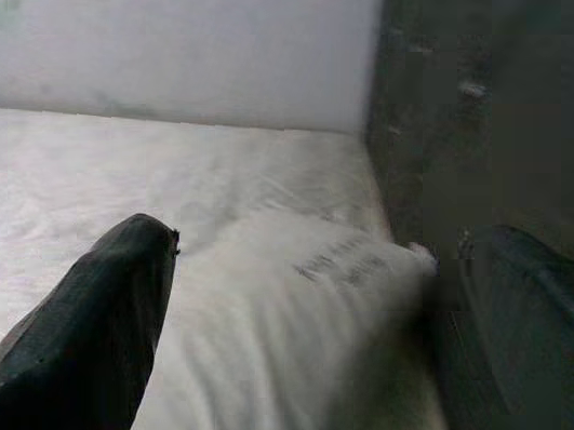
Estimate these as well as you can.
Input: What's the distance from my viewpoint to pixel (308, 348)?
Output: 42.7 centimeters
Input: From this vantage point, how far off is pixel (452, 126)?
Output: 58.0 centimeters
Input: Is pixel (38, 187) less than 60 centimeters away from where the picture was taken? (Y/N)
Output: N
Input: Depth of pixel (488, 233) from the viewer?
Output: 9.4 centimeters
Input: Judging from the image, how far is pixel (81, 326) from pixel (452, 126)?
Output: 58.7 centimeters
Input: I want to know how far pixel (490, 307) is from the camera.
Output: 9.0 centimeters
